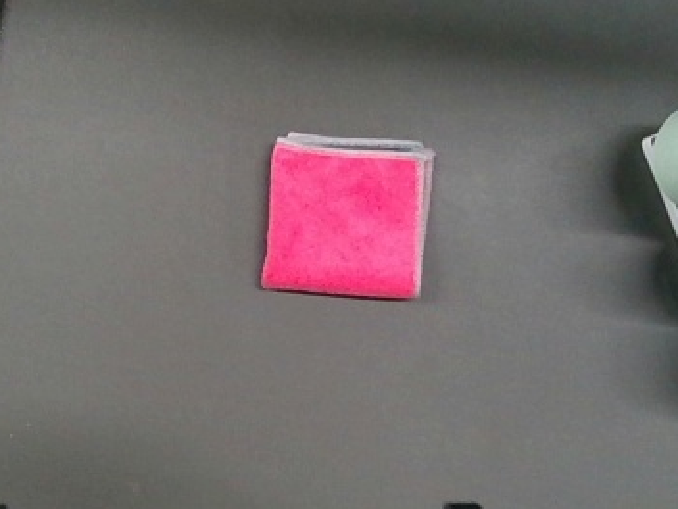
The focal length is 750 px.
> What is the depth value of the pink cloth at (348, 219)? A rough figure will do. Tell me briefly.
The camera is 580 mm from the pink cloth at (348, 219).
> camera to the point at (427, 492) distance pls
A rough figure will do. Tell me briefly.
That's 599 mm.
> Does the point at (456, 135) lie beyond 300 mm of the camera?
yes
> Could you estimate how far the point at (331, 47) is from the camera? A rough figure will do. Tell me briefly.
Somewhere near 592 mm.
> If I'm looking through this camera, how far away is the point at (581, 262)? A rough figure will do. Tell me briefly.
Looks like 599 mm.
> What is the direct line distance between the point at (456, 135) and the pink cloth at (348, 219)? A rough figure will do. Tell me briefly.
Best guess: 108 mm.
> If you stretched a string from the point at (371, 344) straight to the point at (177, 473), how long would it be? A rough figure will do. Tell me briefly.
~190 mm
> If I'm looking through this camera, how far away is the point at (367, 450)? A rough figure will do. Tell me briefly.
Roughly 597 mm from the viewpoint.
